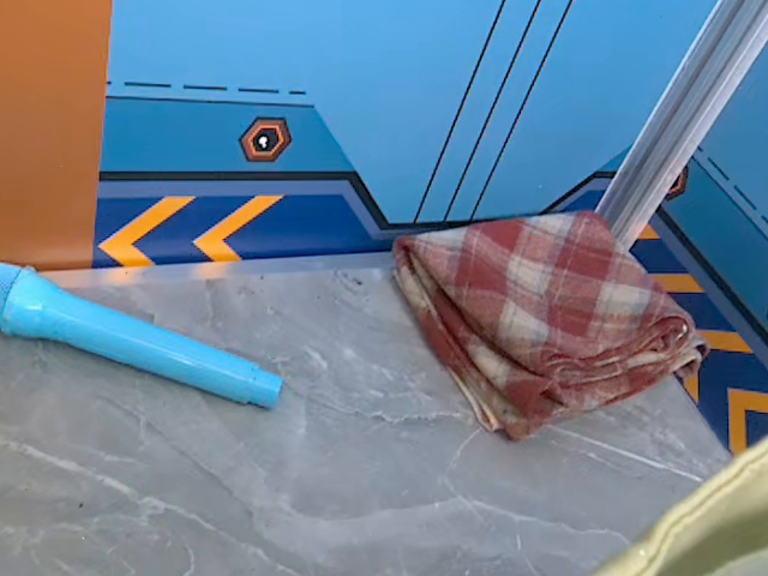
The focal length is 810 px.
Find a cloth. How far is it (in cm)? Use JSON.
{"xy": [550, 325], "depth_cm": 72.0}
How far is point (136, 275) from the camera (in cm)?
70.1
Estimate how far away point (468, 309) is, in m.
0.72
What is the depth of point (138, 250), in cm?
71.4
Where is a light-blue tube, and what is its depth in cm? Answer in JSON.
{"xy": [13, 295], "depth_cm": 57.7}
